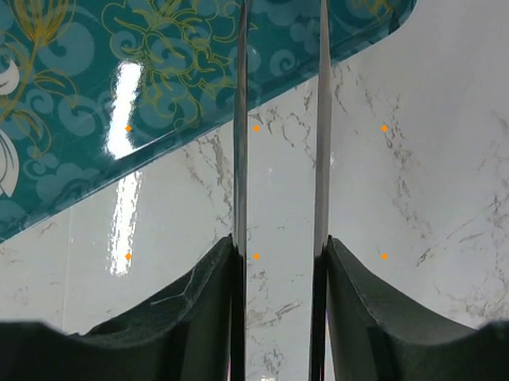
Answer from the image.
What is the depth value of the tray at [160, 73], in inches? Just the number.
8.3
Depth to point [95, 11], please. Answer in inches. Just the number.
8.0
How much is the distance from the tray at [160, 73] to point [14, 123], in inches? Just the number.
3.3
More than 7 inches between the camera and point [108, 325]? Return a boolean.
False
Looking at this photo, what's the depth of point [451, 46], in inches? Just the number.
7.9
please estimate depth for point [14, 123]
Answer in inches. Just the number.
8.8
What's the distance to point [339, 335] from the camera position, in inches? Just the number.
4.3
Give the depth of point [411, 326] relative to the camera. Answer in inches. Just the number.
2.8
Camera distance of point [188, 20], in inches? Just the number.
8.0
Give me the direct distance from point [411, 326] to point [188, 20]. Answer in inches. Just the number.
7.0
